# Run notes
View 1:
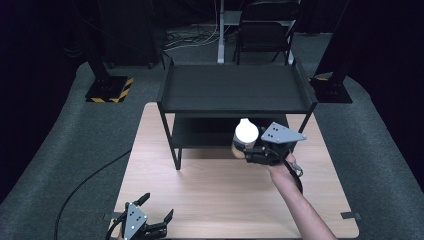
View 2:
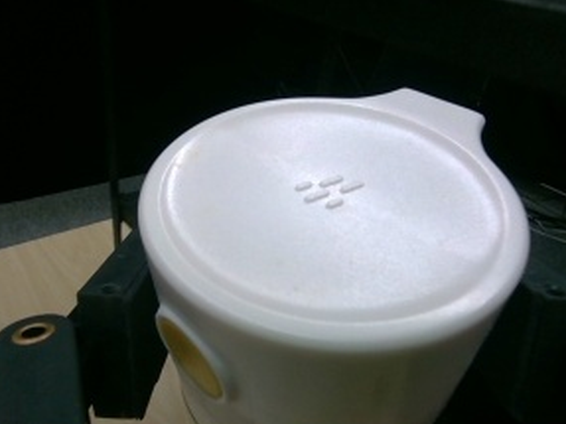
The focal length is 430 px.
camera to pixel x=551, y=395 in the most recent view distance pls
77 mm

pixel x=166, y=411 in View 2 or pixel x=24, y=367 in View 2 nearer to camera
Pixel x=24, y=367 in View 2

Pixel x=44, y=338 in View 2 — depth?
65 mm

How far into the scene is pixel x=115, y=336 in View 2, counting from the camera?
73 mm

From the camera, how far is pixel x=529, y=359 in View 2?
76 mm

